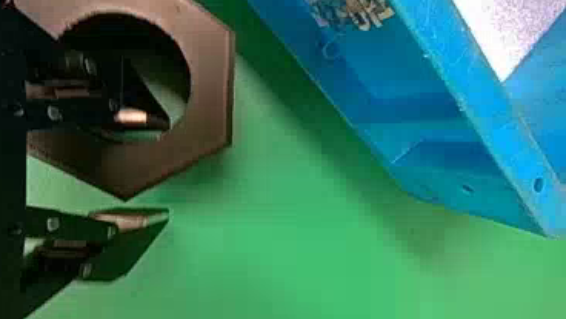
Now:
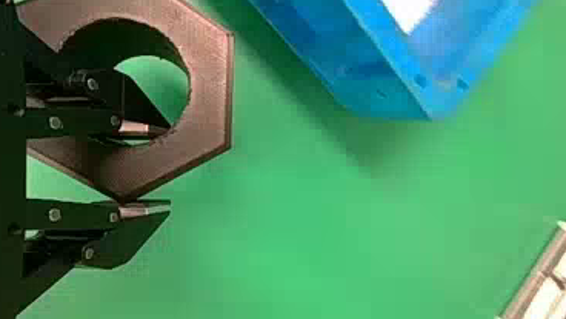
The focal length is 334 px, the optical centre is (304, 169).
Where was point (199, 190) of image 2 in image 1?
[211, 285]
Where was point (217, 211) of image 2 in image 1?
[232, 312]
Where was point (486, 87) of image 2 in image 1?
out of view
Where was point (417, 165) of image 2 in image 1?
[485, 255]
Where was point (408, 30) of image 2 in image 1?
hidden
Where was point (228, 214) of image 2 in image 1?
[245, 316]
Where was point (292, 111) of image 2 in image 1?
[336, 188]
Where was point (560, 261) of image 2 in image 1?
out of view
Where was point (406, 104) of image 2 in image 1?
[508, 209]
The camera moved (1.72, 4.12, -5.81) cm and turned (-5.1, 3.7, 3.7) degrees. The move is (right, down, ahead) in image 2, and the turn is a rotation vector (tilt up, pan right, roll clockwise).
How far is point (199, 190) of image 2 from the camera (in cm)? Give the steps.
In image 1: (211, 285)
Lens distortion: small
With the camera's turn undone = (211, 285) rotated by (5.1, -3.7, -3.7) degrees = (197, 261)
Parallax in y = 261 − 190 = 71 px
Pixels from centre = 261 − 169 = 92 px
Depth = (focal length × move down − pixels from centre × move ahead) ÷ parallax = (334 × 4.12 − 92 × (-5.81)) ÷ 71 = (1376.08 − (-534.52)) ÷ 71 = 1910.6 ÷ 71 = 26.9 cm
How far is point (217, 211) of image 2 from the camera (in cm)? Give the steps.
In image 1: (232, 312)
Lens distortion: small
With the camera's turn undone = (232, 312) rotated by (5.1, -3.7, -3.7) degrees = (220, 285)
Parallax in y = 285 − 211 = 74 px
Pixels from centre = 285 − 169 = 116 px
Depth = (focal length × move down − pixels from centre × move ahead) ÷ parallax = (334 × 4.12 − 116 × (-5.81)) ÷ 74 = (1376.08 − (-673.96)) ÷ 74 = 2050.04 ÷ 74 = 27.7 cm
